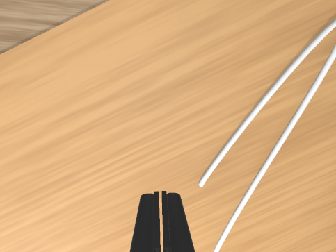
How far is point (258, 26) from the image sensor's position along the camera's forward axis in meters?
0.212

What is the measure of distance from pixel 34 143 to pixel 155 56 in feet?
0.369

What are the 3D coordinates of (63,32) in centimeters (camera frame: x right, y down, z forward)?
(-7.1, -6.4, 19.4)

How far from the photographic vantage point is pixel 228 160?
0.807 feet

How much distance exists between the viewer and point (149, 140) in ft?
0.753

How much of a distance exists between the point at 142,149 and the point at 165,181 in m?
0.035

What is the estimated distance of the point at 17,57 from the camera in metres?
0.195

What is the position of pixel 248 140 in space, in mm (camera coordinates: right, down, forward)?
(66, 12, 242)

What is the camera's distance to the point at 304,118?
243 millimetres

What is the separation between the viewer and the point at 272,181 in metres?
0.259

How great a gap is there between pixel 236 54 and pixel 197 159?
0.292 feet

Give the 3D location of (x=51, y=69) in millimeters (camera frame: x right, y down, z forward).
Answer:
(-82, -40, 201)

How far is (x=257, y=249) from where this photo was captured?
284 millimetres

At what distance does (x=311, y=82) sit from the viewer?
0.233m

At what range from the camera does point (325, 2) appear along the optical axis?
0.700 feet
